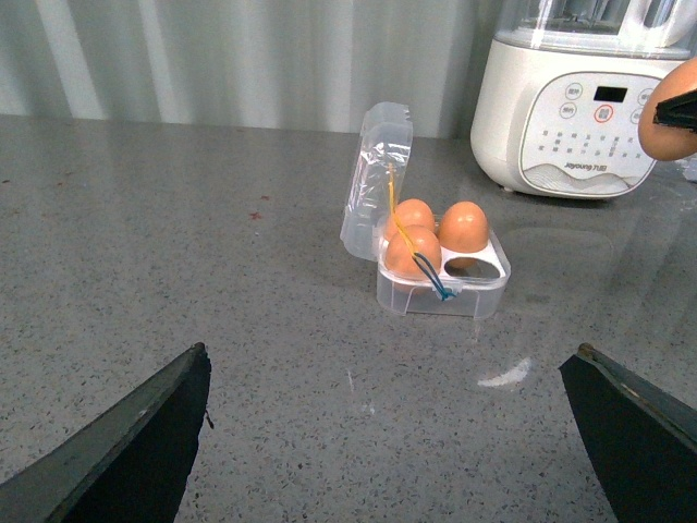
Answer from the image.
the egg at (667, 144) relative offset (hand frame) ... 7 in right / 0 in up / 7 in forward
